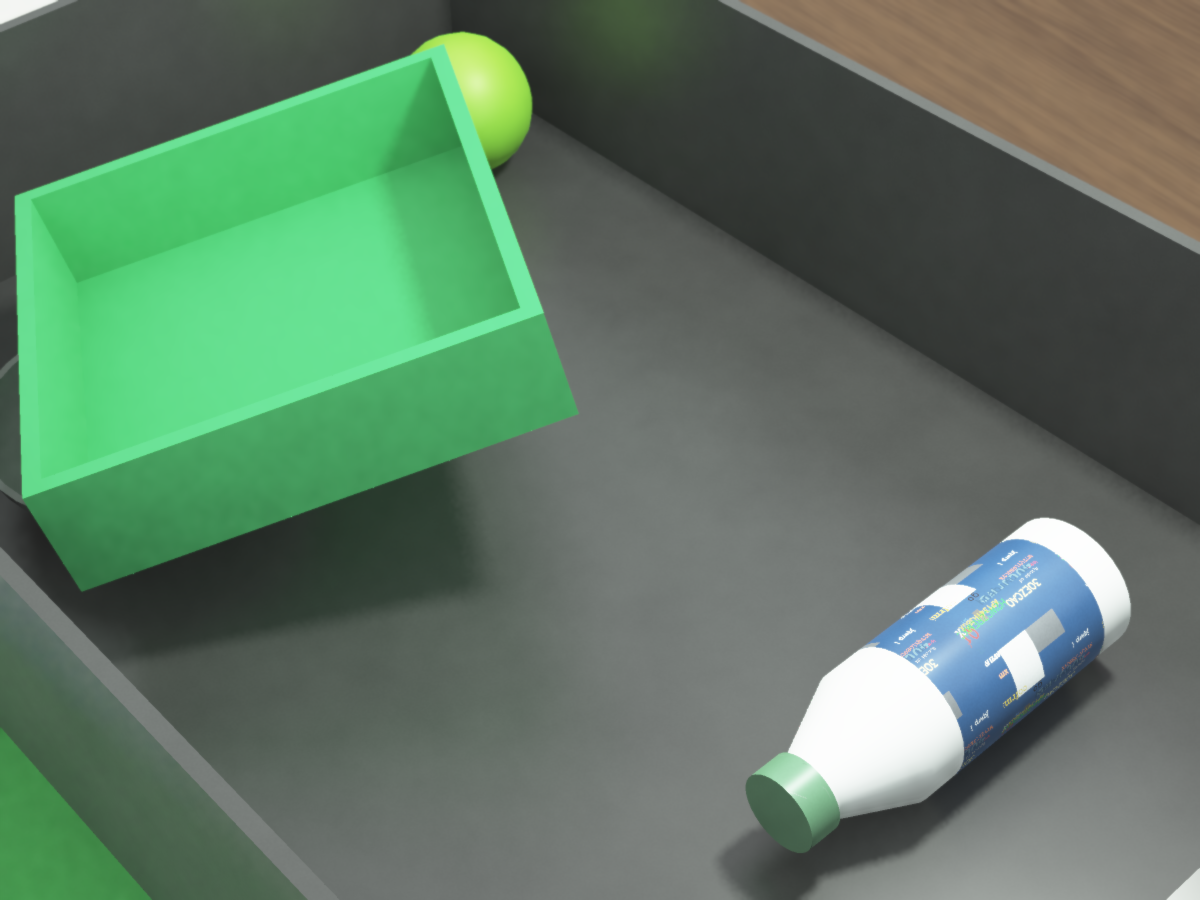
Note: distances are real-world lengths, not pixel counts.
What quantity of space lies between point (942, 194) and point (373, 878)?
1.149 ft

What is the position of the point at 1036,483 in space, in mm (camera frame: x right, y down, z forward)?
(174, 13, 788)

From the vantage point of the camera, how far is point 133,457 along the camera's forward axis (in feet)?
2.185

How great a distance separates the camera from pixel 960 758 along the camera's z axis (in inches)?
25.72

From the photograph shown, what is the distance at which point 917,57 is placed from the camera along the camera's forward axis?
2.098 meters

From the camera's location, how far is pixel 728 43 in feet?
2.778

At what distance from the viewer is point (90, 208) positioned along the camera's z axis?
81.2 centimetres

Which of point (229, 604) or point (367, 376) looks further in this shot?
point (229, 604)

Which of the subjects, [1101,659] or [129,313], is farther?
[129,313]

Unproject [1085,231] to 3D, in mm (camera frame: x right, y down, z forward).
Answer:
(182, -82, 741)

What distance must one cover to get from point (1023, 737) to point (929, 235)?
22.1 cm

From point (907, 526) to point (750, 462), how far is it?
0.230 ft

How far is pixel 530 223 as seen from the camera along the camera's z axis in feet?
3.021

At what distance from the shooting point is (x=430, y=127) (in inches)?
32.50

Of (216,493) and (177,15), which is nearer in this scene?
(216,493)

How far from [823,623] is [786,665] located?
25 mm

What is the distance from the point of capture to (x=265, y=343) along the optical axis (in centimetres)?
76.9
